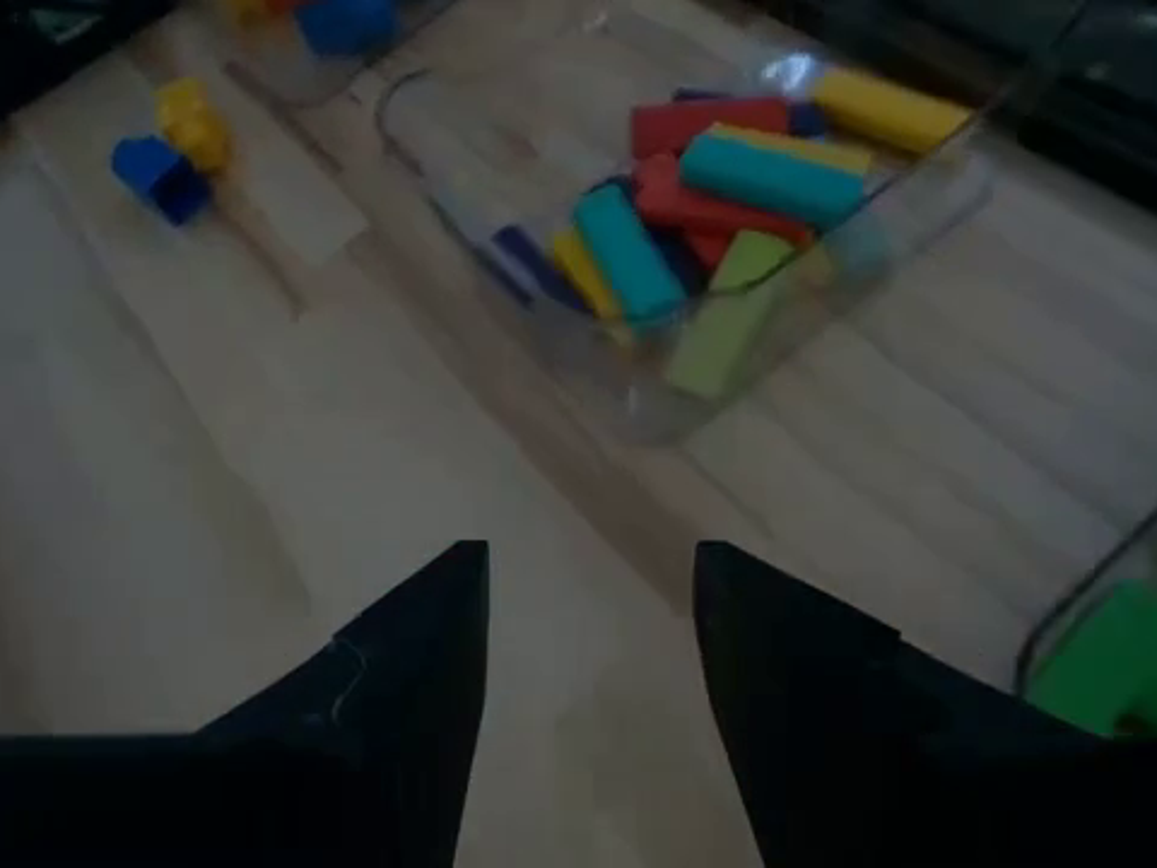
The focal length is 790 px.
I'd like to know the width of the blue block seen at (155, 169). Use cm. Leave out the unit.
3.4
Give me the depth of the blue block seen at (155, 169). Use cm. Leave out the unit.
44.7
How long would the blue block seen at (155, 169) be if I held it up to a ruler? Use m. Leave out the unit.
0.057
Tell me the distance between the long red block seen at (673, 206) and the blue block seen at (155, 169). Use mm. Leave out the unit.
299
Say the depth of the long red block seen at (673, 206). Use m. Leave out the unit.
0.354
